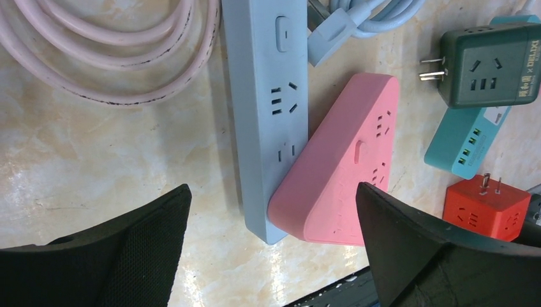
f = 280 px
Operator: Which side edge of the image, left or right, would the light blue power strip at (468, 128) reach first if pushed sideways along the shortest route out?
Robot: right
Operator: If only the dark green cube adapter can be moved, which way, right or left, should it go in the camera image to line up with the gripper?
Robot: left
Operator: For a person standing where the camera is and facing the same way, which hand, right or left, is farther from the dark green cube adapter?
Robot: left
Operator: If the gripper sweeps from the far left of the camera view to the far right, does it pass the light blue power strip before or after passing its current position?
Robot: after
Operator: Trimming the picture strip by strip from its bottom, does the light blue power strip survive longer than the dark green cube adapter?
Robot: no
